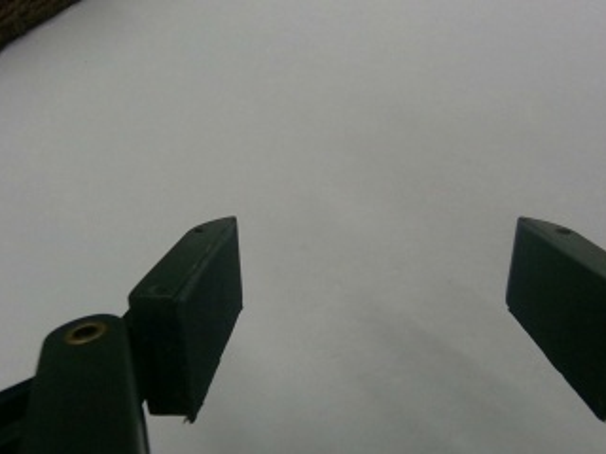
closest between the spot at x=188, y=290 and the spot at x=349, y=296 = the spot at x=188, y=290
estimated depth of the spot at x=569, y=417 = 12.8cm
nearer the camera, the spot at x=597, y=233 or the spot at x=514, y=426 = the spot at x=514, y=426
true distance the spot at x=188, y=290 to the spot at x=349, y=296 = 10.1cm
the spot at x=271, y=367 range from camera = 15.8cm
